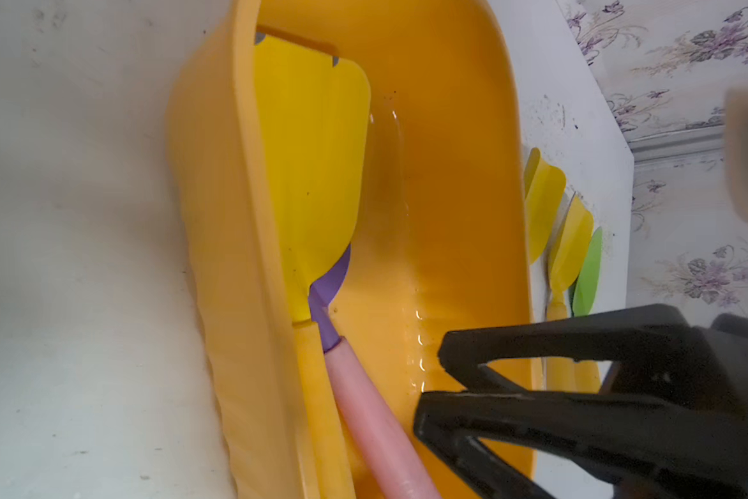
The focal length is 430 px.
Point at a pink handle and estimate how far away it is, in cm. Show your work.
Location: (385, 445)
Edge pixels: (359, 450), (401, 427)
Size in the image = sqrt((401 - 359)**2 + (450 - 427)**2) = 48 px
Actual size ~ 2.2 cm
Distance from the camera = focal length * actual size / size in the image = 430 * 2.2 / 48 = 19.7 cm
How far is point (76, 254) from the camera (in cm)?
13.5
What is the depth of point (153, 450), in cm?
15.4
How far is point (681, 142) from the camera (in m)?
0.72
